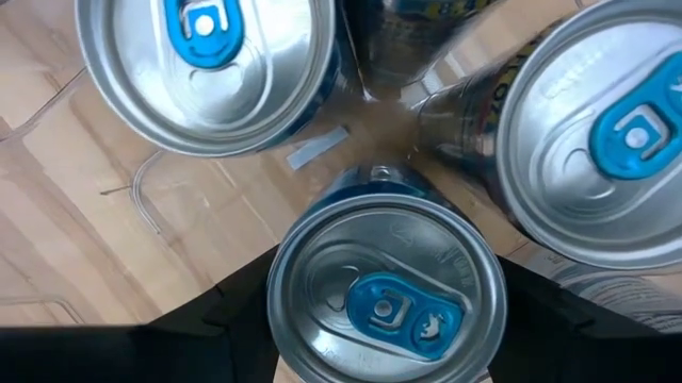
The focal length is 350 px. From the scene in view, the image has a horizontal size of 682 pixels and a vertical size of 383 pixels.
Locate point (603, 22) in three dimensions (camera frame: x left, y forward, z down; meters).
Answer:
(-0.046, 0.061, -0.030)

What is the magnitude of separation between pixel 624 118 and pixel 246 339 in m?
0.08

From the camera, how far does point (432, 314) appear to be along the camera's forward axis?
7.3cm

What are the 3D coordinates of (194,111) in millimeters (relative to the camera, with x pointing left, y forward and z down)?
(32, 73, -17)

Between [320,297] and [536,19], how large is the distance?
18.8 centimetres

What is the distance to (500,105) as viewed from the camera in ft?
0.21

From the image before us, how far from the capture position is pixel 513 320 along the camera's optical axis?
0.07 metres

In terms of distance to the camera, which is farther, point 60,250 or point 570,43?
point 60,250

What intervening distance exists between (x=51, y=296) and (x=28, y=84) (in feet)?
0.48

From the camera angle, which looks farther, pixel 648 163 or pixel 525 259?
pixel 525 259

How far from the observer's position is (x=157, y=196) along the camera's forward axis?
0.22 metres

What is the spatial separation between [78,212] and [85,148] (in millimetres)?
44

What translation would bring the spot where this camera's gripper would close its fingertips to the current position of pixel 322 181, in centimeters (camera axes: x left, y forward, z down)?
(2.3, 9.8, -2.5)

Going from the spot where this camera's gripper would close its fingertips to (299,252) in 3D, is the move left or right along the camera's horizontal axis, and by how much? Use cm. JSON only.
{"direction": "left", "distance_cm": 2.0}

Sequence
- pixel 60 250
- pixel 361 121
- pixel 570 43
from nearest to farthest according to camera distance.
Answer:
pixel 570 43 → pixel 361 121 → pixel 60 250

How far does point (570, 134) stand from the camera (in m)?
0.06

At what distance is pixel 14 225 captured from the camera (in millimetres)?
235

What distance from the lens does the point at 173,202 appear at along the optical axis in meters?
0.22

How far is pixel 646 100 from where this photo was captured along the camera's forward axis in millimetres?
61

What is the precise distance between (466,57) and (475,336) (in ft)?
0.52

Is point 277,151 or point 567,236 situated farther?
point 277,151

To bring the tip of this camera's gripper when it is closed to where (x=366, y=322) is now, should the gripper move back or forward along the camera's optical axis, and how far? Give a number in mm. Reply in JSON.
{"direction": "back", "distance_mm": 35}

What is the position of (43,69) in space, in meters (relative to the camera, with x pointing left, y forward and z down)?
(0.186, 0.211, -0.076)

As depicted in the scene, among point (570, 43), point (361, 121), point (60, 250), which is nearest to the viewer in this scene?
point (570, 43)

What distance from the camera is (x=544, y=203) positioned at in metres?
0.07

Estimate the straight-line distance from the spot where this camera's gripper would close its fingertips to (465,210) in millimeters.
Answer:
111

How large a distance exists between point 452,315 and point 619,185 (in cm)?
4.1
